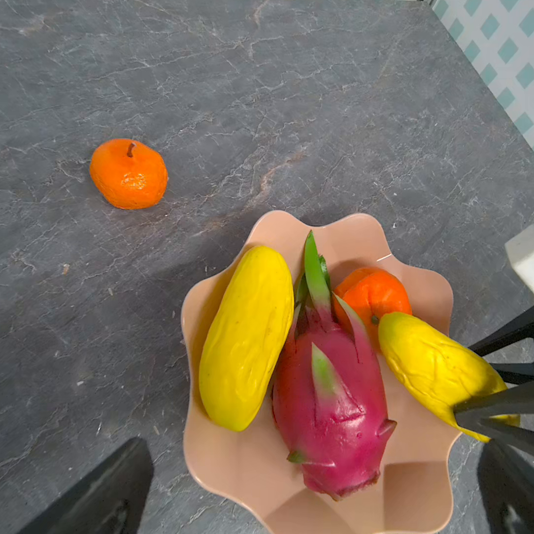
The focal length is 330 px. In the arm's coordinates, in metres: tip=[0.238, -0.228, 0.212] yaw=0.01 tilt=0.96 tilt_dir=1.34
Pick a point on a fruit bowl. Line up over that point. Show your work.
Fruit bowl: at (240, 466)
Spot straight below the gripper: (235, 454)
Gap right in the image ≈ 0.005 m
Gap up in the image ≈ -0.007 m
Image right, in the arm's axes = (cos(yaw), sin(yaw)) = (cos(0.01), sin(0.01)) = (1.000, 0.010)
Image up, in the arm's axes = (-sin(yaw), cos(yaw)) = (-0.010, 1.000)
Move = gap right * image right + gap up * image up = 0.005 * (1.000, 0.010) + (-0.007) * (-0.010, 1.000) = (0.005, -0.007) m
New position = tip + move = (0.238, -0.228) + (0.005, -0.007) = (0.243, -0.235) m
Length of the move = sqrt(0.005^2 + (-0.007)^2) = 0.009 m
Lined up already (within 0.02 m)? 0.009 < 0.02, so yes
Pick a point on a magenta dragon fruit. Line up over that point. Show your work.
Magenta dragon fruit: at (328, 396)
Spot straight below the gripper: (235, 454)
Gap right in the image ≈ 0.050 m
Gap up in the image ≈ 0.030 m
Image right, in the arm's axes = (cos(yaw), sin(yaw)) = (cos(0.01), sin(0.01)) = (1.000, 0.010)
Image up, in the arm's axes = (-sin(yaw), cos(yaw)) = (-0.010, 1.000)
Move = gap right * image right + gap up * image up = 0.050 * (1.000, 0.010) + 0.030 * (-0.010, 1.000) = (0.050, 0.030) m
New position = tip + move = (0.238, -0.228) + (0.050, 0.030) = (0.288, -0.198) m
Length of the move = sqrt(0.050^2 + 0.030^2) = 0.058 m
Lined up already (within 0.02 m)? 0.058 >= 0.02, so no
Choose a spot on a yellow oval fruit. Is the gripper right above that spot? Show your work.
Yellow oval fruit: at (250, 326)
Spot straight below the gripper: (235, 454)
Gap right in the image ≈ -0.002 m
Gap up in the image ≈ 0.071 m
Image right, in the arm's axes = (cos(yaw), sin(yaw)) = (cos(0.01), sin(0.01)) = (1.000, 0.010)
Image up, in the arm's axes = (-sin(yaw), cos(yaw)) = (-0.010, 1.000)
Move = gap right * image right + gap up * image up = -0.002 * (1.000, 0.010) + 0.071 * (-0.010, 1.000) = (-0.003, 0.071) m
New position = tip + move = (0.238, -0.228) + (-0.003, 0.071) = (0.235, -0.157) m
Length of the move = sqrt((-0.003)^2 + 0.071^2) = 0.071 m
Lined up (within 0.02 m)? 0.071 >= 0.02, so no
